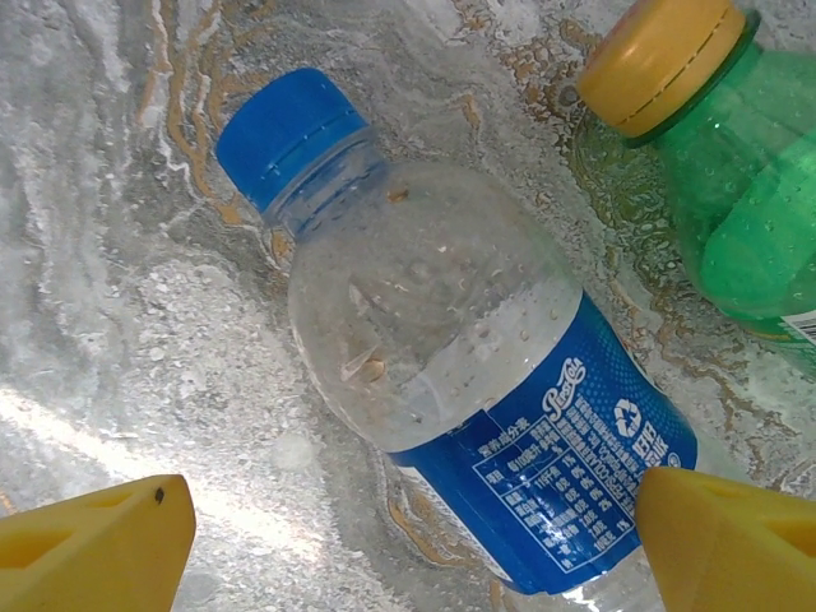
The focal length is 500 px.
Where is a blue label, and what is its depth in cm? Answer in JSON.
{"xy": [539, 474], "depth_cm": 9.4}
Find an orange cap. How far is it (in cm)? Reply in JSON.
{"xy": [667, 45], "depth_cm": 9.3}
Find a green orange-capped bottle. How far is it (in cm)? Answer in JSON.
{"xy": [681, 79], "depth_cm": 9.5}
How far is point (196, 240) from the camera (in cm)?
13.4
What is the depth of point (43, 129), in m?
0.127
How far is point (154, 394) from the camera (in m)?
0.141
